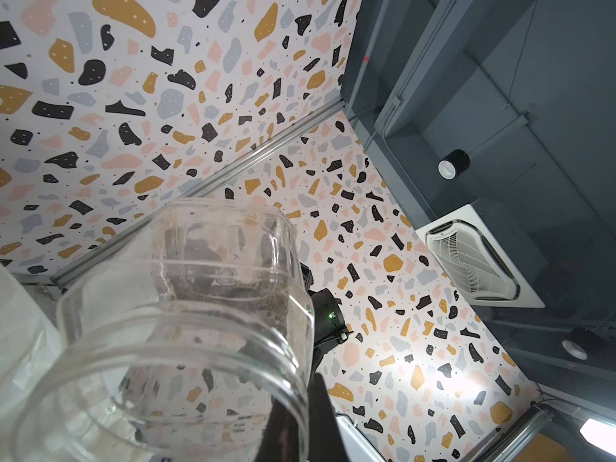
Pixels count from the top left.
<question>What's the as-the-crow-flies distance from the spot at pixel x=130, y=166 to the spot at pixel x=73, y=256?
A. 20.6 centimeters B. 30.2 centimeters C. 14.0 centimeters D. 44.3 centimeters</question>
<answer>B</answer>
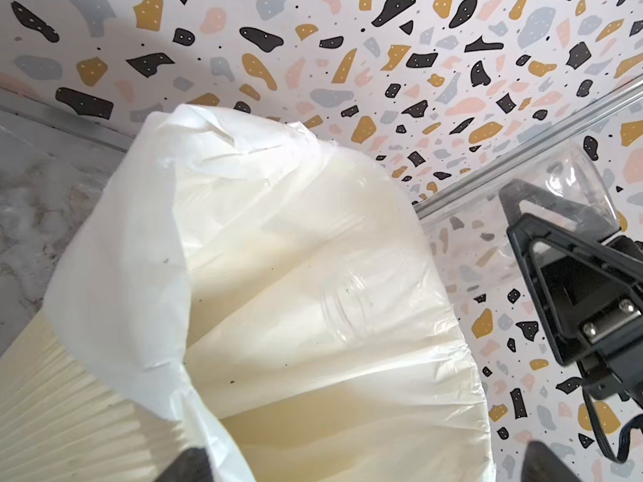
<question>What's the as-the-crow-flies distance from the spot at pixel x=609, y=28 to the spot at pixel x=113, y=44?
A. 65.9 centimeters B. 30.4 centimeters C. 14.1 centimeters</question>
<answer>A</answer>
